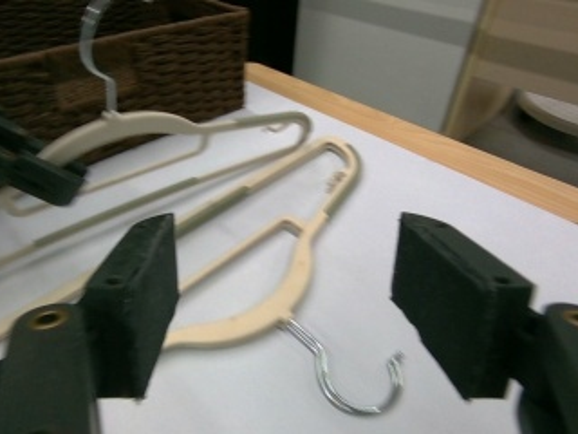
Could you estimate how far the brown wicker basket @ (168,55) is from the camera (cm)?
about 39.9 centimetres
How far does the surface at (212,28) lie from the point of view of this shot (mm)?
about 418 millimetres
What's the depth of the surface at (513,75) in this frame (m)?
about 1.302 metres
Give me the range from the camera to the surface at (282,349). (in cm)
about 25.3 centimetres
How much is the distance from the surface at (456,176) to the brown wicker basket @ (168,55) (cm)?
about 31.8 centimetres
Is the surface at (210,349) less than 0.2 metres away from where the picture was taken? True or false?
false
